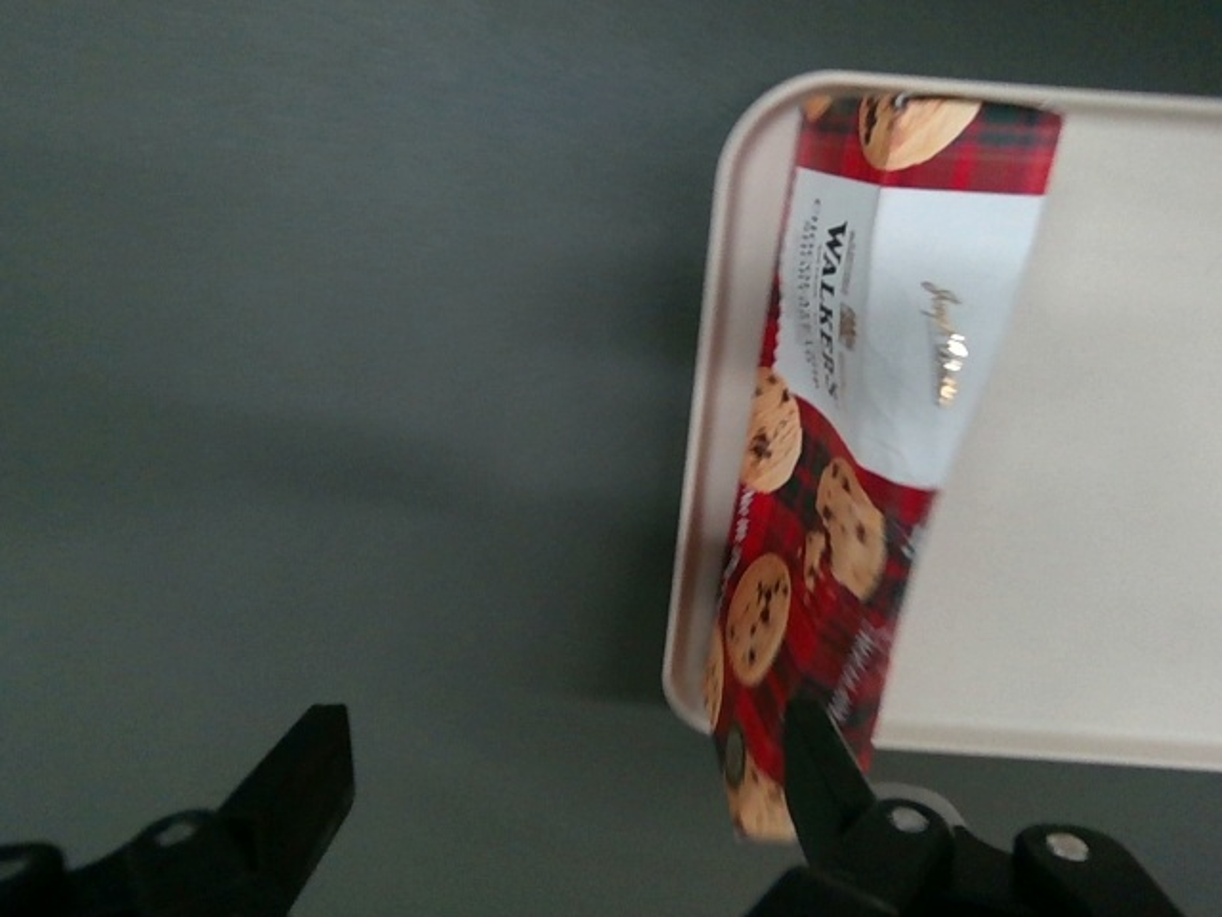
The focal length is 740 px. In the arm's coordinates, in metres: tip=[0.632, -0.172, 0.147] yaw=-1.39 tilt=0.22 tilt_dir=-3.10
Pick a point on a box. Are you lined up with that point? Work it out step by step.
Box: pixel (841, 459)
Spot straight below the gripper: (594, 466)
Gap right in the image ≈ 0.078 m
Gap up in the image ≈ 0.030 m
Image right, in the arm's axes = (cos(yaw), sin(yaw)) = (cos(-1.39), sin(-1.39)) = (0.180, -0.984)
Image up, in the arm's axes = (-sin(yaw), cos(yaw)) = (0.984, 0.180)
Move = gap right · image right + gap up · image up = 0.078 · (0.180, -0.984) + 0.030 · (0.984, 0.180) = (0.044, -0.071) m
Goal = tip + move = (0.632, -0.172) + (0.044, -0.071) = (0.676, -0.243) m
Length of the move = √(0.044² + (-0.071)²) = 0.084 m
Lined up (within 0.02 m)? 0.084 ≥ 0.02, so no
